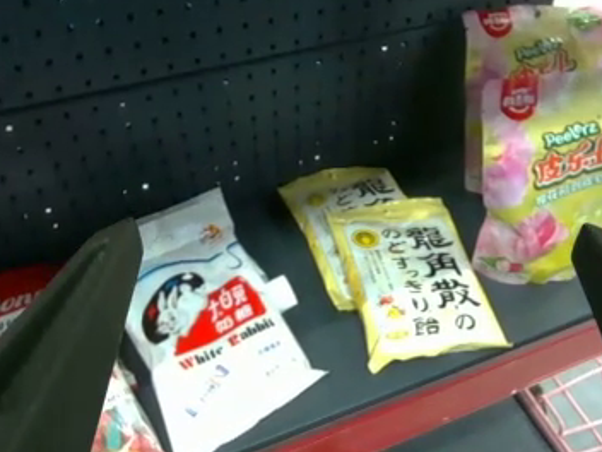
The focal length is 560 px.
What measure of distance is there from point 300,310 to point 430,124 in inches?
11.34

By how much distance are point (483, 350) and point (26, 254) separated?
1.503ft

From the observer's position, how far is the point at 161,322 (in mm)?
466

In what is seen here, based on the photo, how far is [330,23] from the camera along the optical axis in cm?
54.6

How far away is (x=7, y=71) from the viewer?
46.8cm

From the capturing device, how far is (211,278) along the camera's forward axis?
49.9 centimetres

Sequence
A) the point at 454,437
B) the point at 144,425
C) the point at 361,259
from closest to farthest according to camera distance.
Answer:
1. the point at 144,425
2. the point at 361,259
3. the point at 454,437

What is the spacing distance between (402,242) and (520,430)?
1.553 ft

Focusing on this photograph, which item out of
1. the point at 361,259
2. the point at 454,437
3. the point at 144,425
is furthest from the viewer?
the point at 454,437

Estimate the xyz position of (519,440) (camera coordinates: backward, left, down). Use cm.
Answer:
(-82.6, -33.5, 33.0)

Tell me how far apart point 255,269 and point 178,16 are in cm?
22.7

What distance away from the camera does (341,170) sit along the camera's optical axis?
0.656 metres

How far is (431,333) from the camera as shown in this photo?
488mm

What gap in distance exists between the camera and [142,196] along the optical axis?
58.7 centimetres

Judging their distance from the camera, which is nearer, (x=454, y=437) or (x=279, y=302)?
(x=279, y=302)

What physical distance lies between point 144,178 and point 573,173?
407mm

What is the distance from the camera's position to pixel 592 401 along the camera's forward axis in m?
0.997

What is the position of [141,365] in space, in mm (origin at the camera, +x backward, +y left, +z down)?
(-469, 134, 118)

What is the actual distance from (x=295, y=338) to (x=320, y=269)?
0.264 feet

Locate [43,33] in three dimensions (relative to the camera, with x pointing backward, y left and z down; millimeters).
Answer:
(-462, 203, -151)

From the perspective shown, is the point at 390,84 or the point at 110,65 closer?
the point at 110,65

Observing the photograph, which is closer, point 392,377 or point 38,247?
point 392,377

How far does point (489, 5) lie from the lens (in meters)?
0.600
